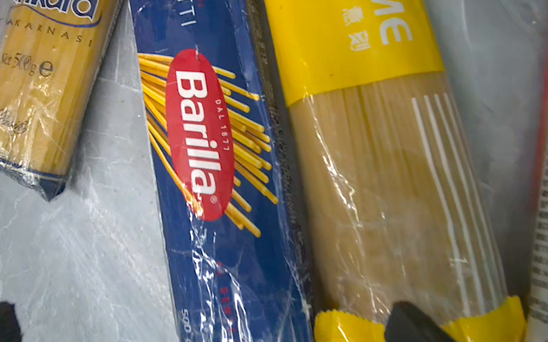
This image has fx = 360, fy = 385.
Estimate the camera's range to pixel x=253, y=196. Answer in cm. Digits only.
17.9
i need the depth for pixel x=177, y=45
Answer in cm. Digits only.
18.3
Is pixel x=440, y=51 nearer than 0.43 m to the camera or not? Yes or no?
Yes
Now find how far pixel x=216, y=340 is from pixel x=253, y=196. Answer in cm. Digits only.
6.3
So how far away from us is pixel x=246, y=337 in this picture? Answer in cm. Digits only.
17.4
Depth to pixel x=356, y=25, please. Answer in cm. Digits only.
18.3
